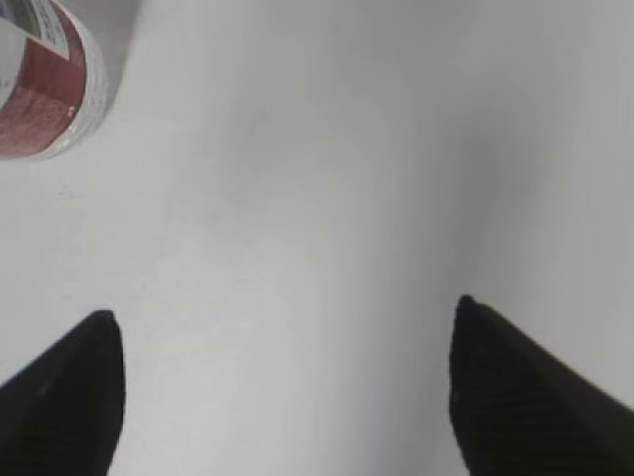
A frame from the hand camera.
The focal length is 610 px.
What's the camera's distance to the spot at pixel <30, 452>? About 3 inches
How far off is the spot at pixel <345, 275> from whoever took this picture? About 10 inches
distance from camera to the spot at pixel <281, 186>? About 10 inches
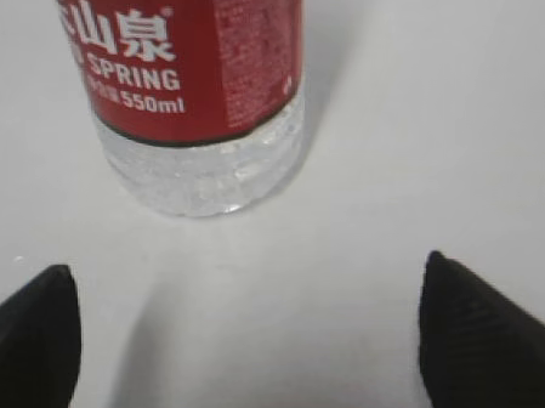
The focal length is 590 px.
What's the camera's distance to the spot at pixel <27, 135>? About 8 inches
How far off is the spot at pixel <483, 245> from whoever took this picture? About 7 inches
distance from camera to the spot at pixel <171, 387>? About 6 inches
